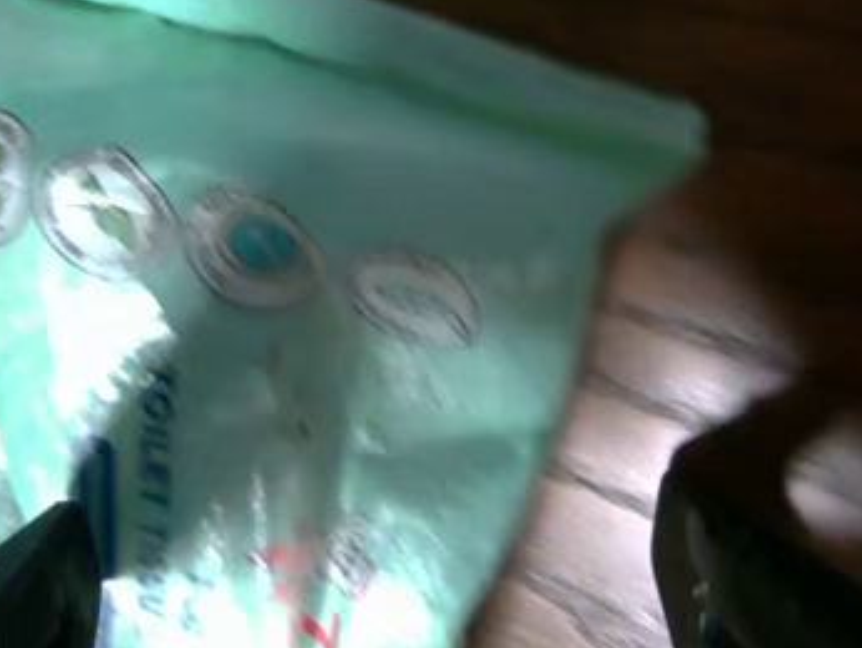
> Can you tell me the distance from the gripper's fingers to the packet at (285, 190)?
4 cm
